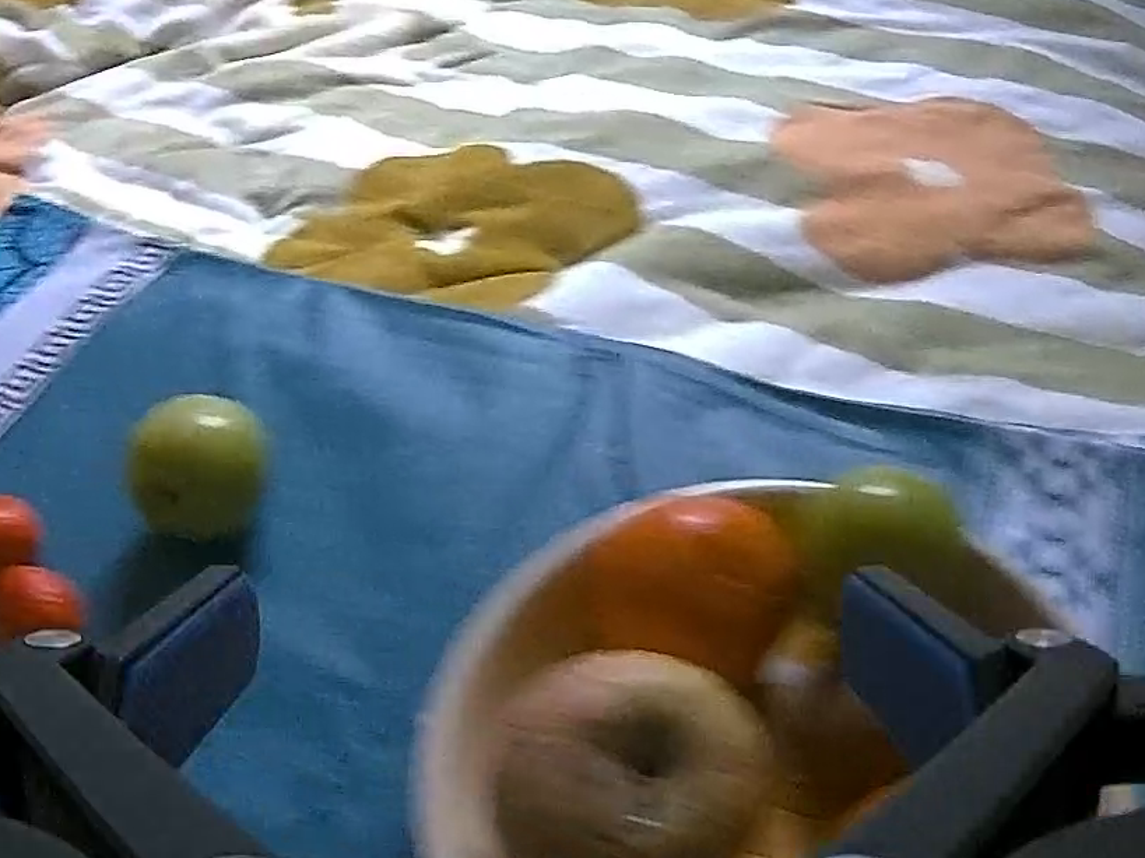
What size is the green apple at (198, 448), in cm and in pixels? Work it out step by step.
True span: about 5.3 cm
Opposite edges: (188, 542), (204, 395)
Apparent span = sqrt((204 - 188)^2 + (542 - 395)^2) = 148 px
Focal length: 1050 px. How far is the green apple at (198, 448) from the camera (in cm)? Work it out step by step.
Depth = focal length * true span / apparent span = 1050 * 5.3 / 148 = 37.6 cm
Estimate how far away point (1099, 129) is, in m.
0.87
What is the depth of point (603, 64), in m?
1.01
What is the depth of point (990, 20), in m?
1.01
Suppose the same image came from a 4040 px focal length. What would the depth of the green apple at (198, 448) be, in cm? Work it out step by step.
Depth = focal length * true span / apparent span = 4040 * 5.3 / 148 = 144.7 cm
